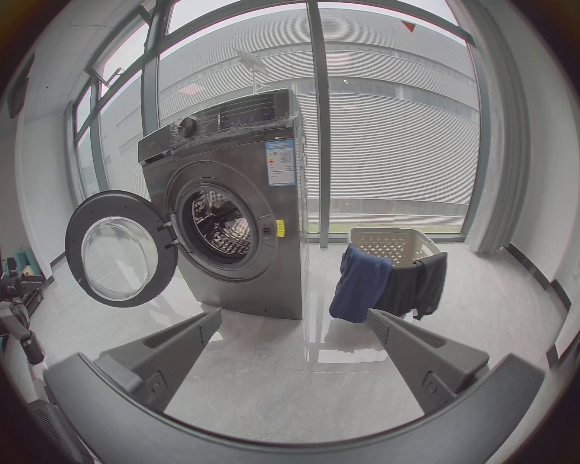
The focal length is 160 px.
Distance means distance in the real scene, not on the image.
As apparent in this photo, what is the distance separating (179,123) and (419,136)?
4.690 feet

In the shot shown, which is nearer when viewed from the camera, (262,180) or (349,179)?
(262,180)

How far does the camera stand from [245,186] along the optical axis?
406 millimetres

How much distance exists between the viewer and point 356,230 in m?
0.70

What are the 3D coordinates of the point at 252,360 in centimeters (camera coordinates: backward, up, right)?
(-50.6, -50.9, -14.8)

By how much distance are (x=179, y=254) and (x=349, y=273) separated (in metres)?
0.68

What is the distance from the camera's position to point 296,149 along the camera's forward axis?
0.35 meters

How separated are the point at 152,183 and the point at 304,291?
76.0 cm

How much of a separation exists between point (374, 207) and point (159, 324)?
162.9 cm

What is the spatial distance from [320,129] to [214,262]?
929mm

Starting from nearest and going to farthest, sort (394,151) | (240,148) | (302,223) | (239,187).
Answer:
(240,148) → (239,187) → (302,223) → (394,151)

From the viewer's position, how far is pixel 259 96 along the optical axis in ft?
0.97

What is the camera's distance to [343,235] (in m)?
1.25

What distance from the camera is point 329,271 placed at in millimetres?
961

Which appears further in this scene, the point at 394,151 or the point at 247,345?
the point at 394,151

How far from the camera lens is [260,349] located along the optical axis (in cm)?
54.7

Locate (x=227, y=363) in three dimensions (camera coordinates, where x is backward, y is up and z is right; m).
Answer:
(-0.489, -0.526, -0.249)

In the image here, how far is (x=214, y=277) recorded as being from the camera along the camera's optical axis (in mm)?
607

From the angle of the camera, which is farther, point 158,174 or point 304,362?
point 304,362

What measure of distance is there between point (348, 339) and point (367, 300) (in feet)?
0.69

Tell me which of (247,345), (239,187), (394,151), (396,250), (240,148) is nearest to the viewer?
(240,148)

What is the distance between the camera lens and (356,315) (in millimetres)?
542

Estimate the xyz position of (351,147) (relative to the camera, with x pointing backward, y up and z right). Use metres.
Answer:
(-0.986, 0.592, 0.433)
